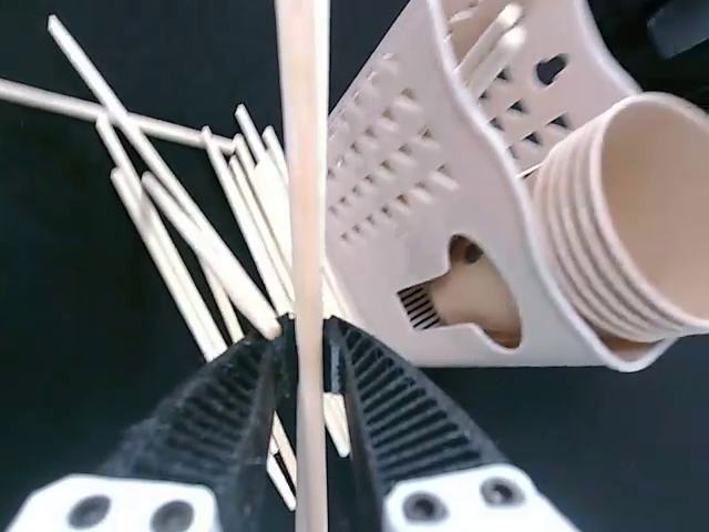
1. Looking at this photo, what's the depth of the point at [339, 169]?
Around 25.5 centimeters
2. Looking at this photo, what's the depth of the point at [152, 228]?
Around 25.6 centimeters
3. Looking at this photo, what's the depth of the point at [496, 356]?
Around 20.8 centimeters
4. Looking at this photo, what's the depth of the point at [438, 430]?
Around 9.2 centimeters
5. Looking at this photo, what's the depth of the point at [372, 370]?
Around 10.9 centimeters
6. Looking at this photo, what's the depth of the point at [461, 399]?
Around 30.8 centimeters
